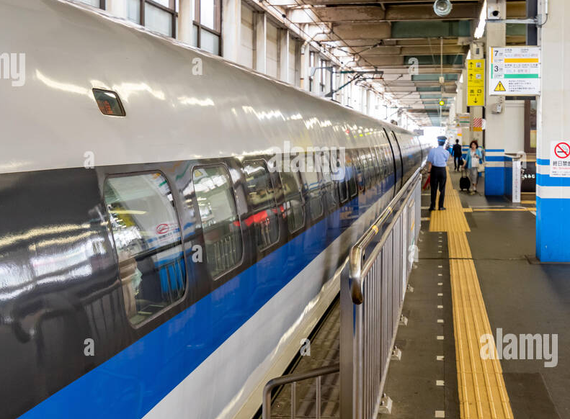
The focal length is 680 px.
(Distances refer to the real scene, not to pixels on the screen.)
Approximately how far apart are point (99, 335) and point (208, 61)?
218cm

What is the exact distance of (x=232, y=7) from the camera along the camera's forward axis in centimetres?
1924

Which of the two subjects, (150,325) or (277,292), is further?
(277,292)

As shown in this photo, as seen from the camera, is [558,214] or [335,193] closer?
[335,193]

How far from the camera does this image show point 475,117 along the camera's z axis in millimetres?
25692

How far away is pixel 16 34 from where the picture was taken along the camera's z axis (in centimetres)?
212

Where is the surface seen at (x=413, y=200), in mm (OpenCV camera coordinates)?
(1572, -111, 8220)

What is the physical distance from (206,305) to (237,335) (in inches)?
23.3

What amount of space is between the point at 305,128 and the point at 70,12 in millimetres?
3638

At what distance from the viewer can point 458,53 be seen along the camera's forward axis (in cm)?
3178

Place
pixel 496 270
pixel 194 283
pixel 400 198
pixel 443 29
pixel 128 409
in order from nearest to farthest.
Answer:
pixel 128 409
pixel 194 283
pixel 400 198
pixel 496 270
pixel 443 29

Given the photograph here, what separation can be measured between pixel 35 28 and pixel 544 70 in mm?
7765

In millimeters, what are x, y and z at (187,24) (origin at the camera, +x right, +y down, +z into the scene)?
(-2333, -4462, 16296)

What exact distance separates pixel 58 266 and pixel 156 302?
2.23ft

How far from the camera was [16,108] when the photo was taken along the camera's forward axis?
78.3 inches

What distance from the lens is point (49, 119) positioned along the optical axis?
214cm

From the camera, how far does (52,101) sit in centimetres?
219

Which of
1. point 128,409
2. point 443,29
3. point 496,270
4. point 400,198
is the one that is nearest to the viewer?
point 128,409

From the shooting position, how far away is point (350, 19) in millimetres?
23387

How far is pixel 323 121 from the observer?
23.5 feet

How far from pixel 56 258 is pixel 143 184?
2.44ft

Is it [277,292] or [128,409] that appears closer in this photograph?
[128,409]

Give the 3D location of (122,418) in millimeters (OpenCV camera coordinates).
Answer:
(-553, 715, 2356)
